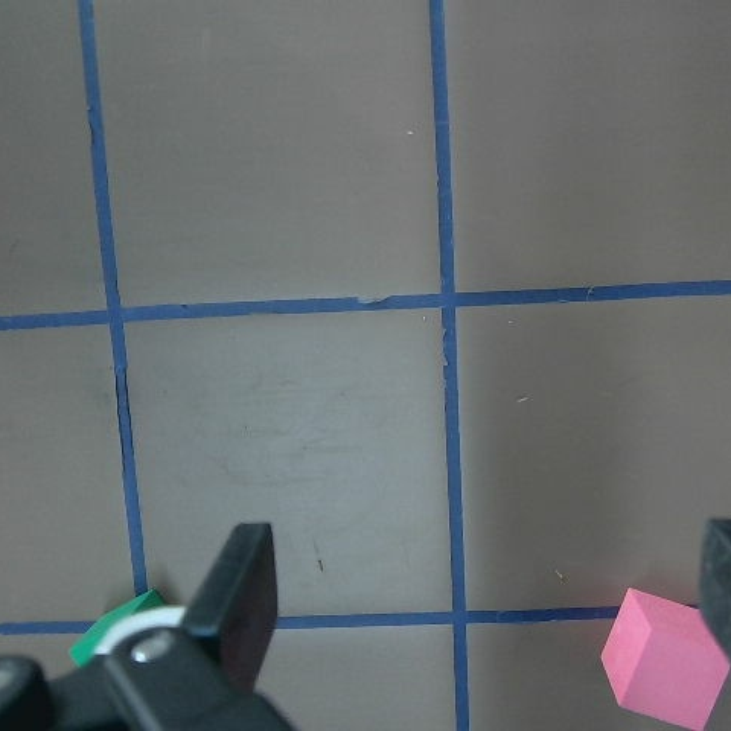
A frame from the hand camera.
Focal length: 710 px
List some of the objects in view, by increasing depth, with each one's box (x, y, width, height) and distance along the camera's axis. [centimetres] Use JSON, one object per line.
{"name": "pink cube", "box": [602, 588, 127, 143], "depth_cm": 46.3}
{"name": "green block", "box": [69, 589, 95, 78], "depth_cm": 49.2}

